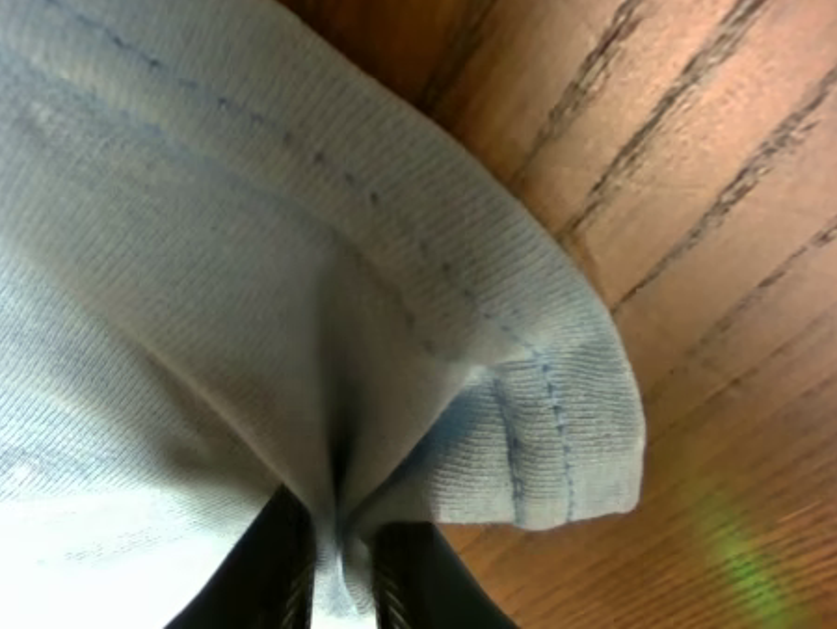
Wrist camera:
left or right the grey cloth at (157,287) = left
